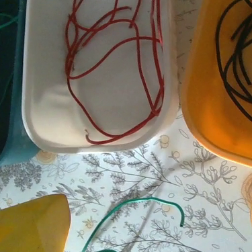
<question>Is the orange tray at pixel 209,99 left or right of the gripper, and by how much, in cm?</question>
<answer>4.8 to the right</answer>
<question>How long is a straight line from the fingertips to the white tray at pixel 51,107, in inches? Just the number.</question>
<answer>9.3</answer>
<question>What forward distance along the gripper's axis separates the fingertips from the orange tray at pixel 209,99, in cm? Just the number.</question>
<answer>15.3</answer>
